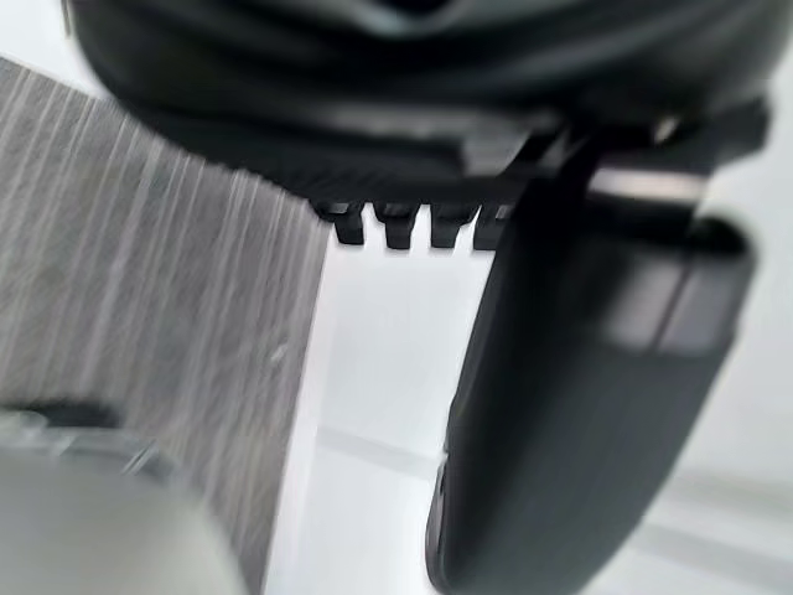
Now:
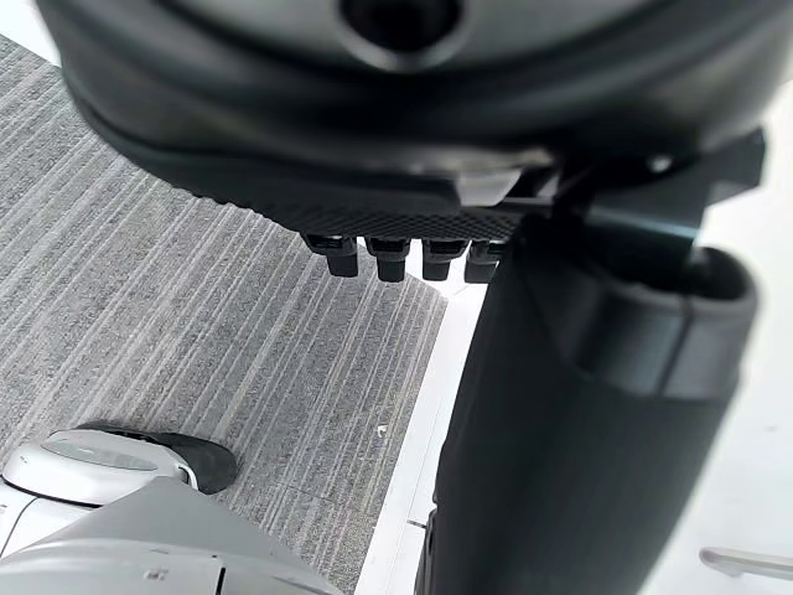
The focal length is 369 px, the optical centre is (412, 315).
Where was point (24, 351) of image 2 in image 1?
out of view
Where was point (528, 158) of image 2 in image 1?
moved
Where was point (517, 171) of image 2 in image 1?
moved
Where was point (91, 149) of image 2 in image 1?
out of view
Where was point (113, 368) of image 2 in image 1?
out of view
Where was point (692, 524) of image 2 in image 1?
hidden
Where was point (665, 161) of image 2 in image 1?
moved
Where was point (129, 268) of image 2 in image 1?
out of view
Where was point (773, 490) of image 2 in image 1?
hidden
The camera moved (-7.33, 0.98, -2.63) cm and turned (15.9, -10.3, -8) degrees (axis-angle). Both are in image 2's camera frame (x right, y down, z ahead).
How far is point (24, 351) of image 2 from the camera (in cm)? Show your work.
Same point in image 1: out of view, so can't triangulate
Estimated depth: about 46.4 cm
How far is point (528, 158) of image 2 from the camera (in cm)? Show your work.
Same point in image 1: it moved, so can't triangulate
Estimated depth: about 4.8 cm
